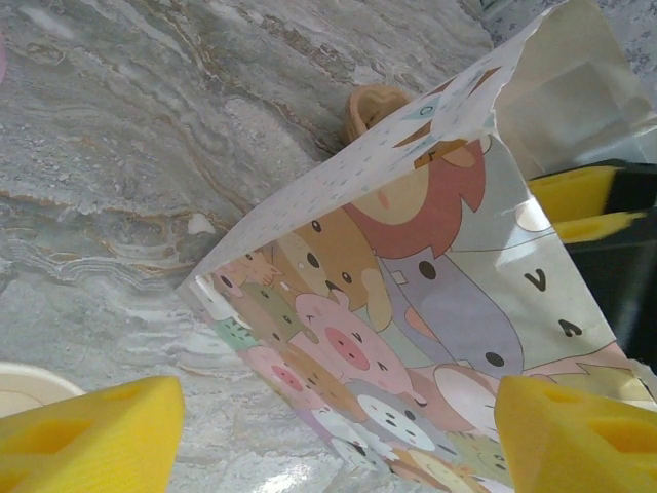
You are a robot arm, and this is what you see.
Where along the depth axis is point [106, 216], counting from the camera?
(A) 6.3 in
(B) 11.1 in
B

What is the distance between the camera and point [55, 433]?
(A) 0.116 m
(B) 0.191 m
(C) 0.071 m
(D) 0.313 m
C

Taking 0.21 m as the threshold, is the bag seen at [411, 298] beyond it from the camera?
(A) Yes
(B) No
B

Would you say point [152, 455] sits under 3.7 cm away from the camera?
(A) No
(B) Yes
A

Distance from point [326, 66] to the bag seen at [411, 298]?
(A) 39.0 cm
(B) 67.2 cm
A

